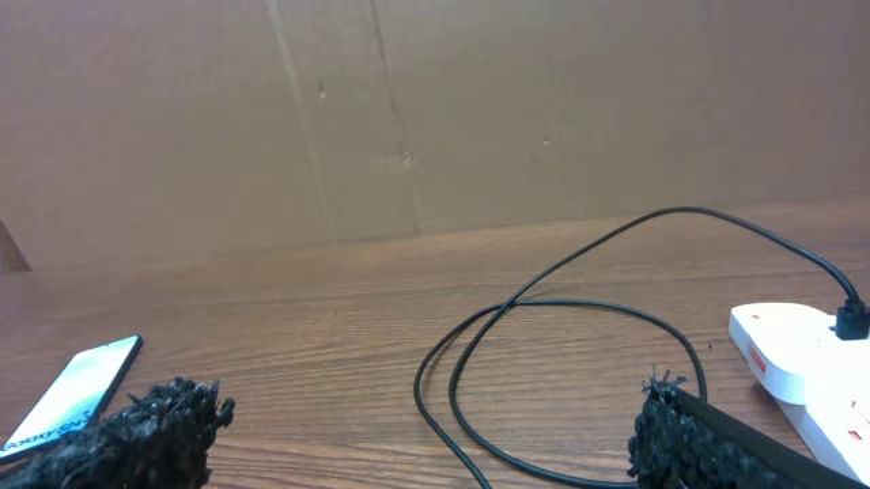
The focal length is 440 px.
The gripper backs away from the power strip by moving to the left.
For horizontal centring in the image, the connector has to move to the left.
